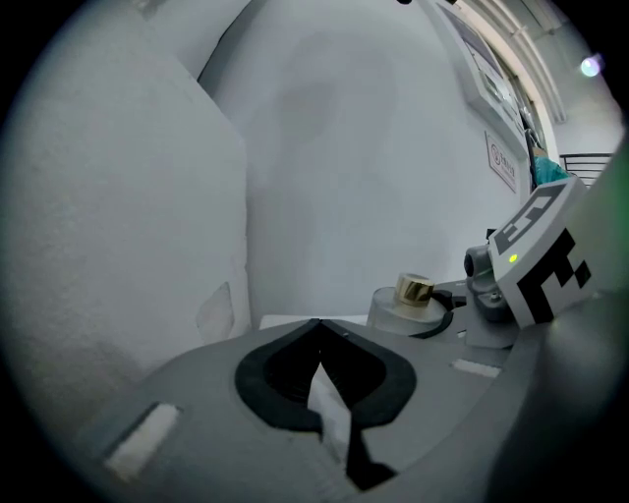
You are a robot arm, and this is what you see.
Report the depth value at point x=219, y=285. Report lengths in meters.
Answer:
Roughly 0.113 m
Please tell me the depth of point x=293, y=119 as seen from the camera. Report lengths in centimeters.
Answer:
Roughly 15.8 cm
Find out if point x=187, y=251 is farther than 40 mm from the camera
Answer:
Yes
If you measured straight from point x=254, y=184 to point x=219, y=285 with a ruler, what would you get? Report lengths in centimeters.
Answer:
Roughly 12.7 cm
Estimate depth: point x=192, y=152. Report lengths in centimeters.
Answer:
Roughly 6.6 cm
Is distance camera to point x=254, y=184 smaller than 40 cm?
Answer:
Yes
